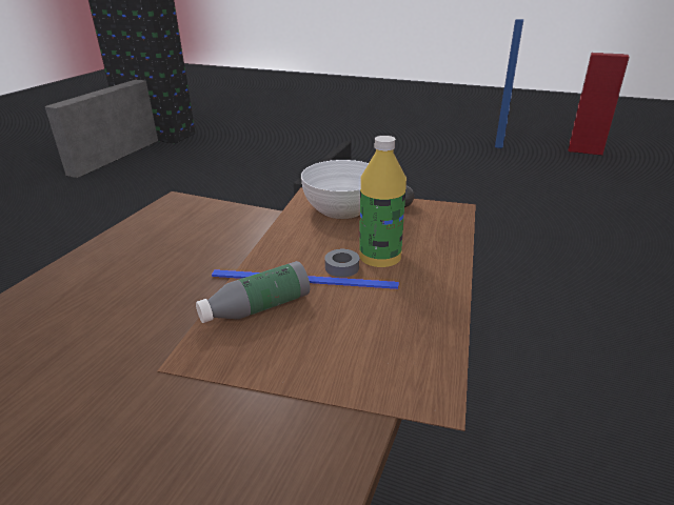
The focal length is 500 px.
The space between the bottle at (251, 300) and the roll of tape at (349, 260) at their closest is 6.0 centimetres.
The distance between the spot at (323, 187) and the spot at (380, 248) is 28.4 centimetres.
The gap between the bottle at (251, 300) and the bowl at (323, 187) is 19.7 centimetres.
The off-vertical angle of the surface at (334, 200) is 9 degrees.
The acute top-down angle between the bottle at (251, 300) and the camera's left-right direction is 31 degrees.
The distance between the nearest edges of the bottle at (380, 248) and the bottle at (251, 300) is 12.6 centimetres.
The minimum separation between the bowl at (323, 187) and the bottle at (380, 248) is 7.7 centimetres.
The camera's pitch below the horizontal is 31 degrees.
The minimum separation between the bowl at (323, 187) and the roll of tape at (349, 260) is 11.5 centimetres.
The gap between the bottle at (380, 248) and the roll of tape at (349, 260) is 1.1 centimetres.
